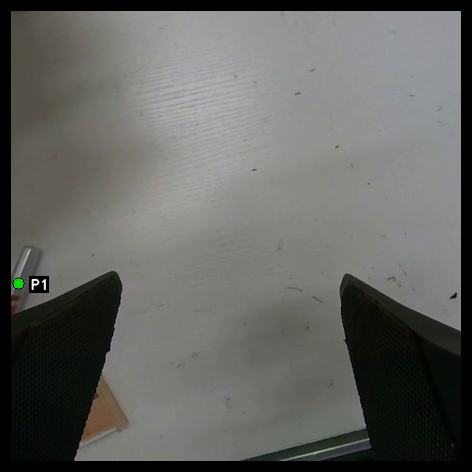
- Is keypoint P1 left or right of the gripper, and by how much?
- left: 0.179 m
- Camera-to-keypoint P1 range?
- 0.296 m
